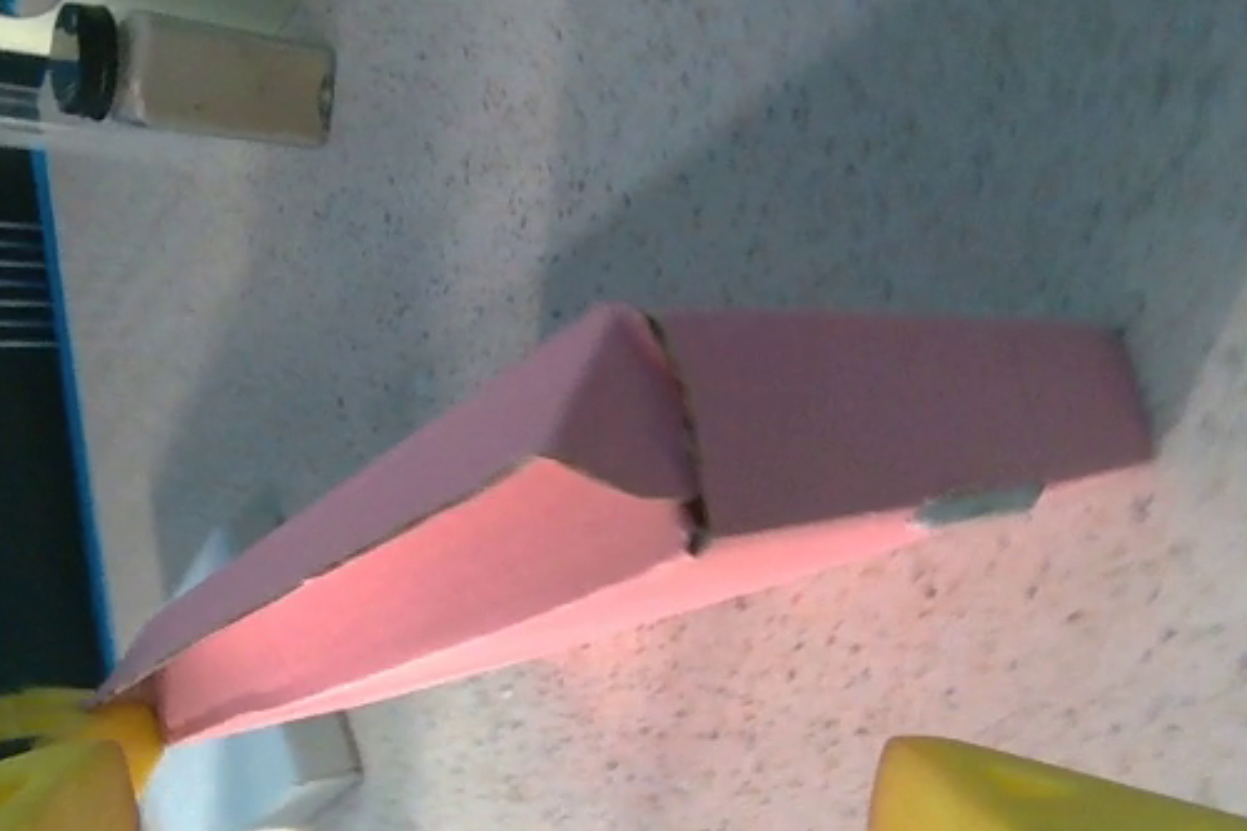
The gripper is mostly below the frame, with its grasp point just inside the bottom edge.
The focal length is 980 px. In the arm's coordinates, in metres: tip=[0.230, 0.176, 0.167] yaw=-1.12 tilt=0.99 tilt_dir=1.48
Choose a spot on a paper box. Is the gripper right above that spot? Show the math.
Paper box: at (674, 462)
Where the gripper would land: (1140, 595)
Error right in the picture ≈ 0.000 m
Error up in the picture ≈ 0.031 m
Picture right, in the arm's axes = (cos(yaw), sin(yaw)) = (cos(-1.12), sin(-1.12)) = (0.436, -0.900)
Picture up, in the arm's axes = (-sin(yaw), cos(yaw)) = (0.900, 0.436)
Move = error right × picture right + error up × picture up = 0.000 × (0.436, -0.900) + 0.031 × (0.900, 0.436) = (0.028, 0.014) m
Target = tip + move = (0.230, 0.176) + (0.028, 0.014) = (0.258, 0.190) m
Length of the move = √(0.028² + 0.014²) = 0.031 m
Lined up (within 0.02 m)? 0.031 ≥ 0.02, so no
